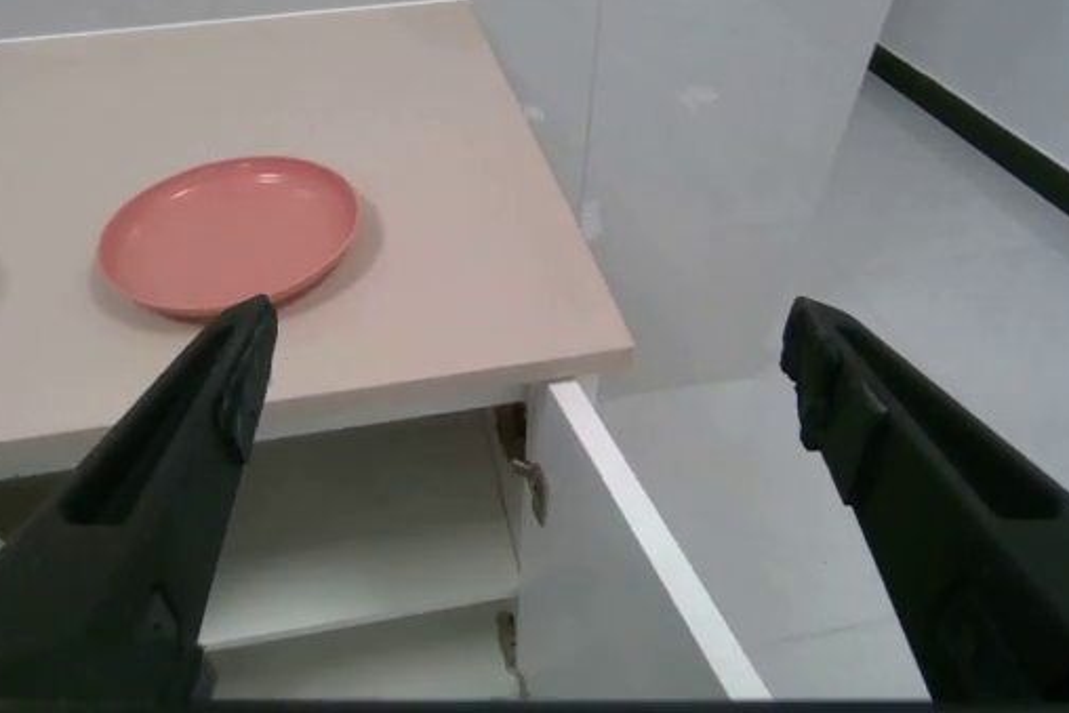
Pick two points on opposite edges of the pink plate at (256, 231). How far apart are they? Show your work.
Physical size: about 16.4 cm
Endpoints: (100, 259), (357, 213)
Apparent size = sqrt((357 - 100)^2 + (259 - 213)^2) = 261 px
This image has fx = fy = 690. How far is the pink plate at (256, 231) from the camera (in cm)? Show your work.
Distance from the camera = focal length * physical size / apparent size = 690 * 16.4 / 261 = 43.4 cm
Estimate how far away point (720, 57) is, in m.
0.923
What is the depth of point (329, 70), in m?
0.639
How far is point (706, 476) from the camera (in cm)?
113.7
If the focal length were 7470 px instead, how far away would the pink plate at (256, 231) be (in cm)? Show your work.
Distance from the camera = focal length * physical size / apparent size = 7470 * 16.4 / 261 = 469.4 cm
